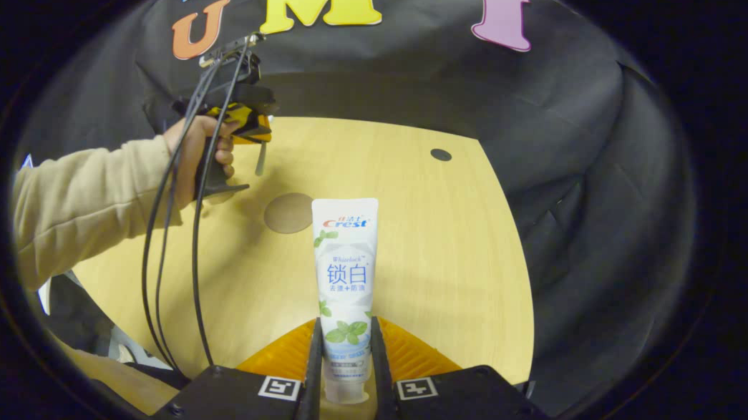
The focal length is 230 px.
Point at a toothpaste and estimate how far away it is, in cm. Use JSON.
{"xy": [345, 272], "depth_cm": 11.6}
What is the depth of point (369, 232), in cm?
11.6
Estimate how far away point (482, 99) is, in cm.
42.6
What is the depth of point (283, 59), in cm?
46.4
